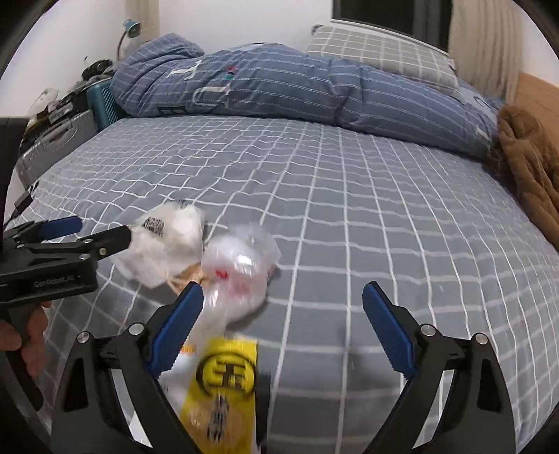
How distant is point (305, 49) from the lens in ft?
2.017

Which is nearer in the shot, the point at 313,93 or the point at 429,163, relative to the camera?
the point at 429,163

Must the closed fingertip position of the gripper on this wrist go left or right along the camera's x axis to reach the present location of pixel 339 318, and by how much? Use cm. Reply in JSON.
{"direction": "right", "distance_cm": 4.4}

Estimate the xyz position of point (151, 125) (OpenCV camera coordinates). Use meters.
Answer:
(-0.481, -0.368, 0.604)

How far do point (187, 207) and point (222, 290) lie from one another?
4.76 inches

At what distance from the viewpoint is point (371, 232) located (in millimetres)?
241

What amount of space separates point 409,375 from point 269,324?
0.121 meters

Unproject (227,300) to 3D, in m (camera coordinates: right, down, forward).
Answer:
(-0.037, 0.047, 0.129)

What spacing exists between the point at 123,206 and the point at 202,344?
0.806 ft

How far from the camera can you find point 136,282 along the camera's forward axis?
17.6 centimetres

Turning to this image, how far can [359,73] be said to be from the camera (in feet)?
1.562

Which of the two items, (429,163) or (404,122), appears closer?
(429,163)

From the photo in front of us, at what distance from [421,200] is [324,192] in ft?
0.564

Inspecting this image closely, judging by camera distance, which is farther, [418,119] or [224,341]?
[418,119]

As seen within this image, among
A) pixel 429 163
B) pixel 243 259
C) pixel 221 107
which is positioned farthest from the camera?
pixel 221 107

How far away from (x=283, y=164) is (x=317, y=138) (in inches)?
7.41

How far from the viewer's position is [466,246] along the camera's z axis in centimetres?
22.5

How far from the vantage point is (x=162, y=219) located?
0.186m

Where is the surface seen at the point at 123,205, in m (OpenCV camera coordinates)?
(-0.240, -0.033, 0.255)

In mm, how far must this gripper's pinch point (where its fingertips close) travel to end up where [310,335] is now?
56

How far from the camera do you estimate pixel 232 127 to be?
1.775 feet

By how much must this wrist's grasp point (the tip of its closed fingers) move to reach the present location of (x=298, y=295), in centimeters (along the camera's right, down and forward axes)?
(1.1, 2.1, 4.9)

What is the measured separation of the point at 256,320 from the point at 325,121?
0.594 meters

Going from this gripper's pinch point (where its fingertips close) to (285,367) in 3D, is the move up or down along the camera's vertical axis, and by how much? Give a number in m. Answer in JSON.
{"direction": "down", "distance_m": 0.065}

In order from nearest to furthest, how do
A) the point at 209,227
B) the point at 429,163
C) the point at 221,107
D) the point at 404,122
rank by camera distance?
the point at 209,227, the point at 429,163, the point at 404,122, the point at 221,107

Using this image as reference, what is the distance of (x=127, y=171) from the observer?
0.348 meters

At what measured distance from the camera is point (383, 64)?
528 mm
